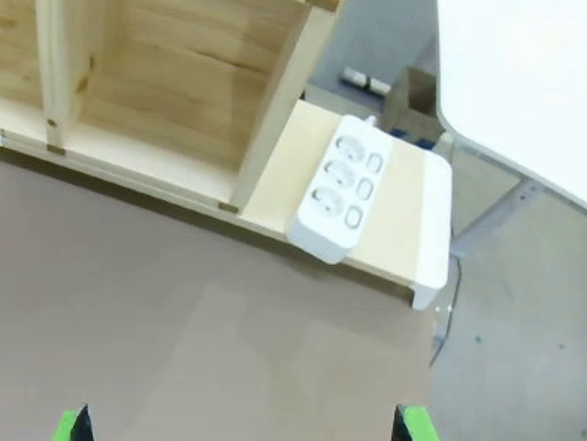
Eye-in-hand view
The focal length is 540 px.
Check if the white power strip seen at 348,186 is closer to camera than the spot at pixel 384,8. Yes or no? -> Yes.
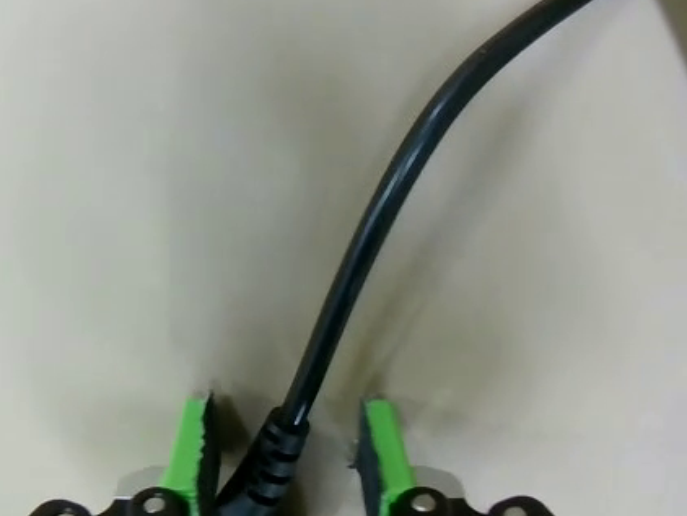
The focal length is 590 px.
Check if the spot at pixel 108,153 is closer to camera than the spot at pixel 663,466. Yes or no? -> Yes.
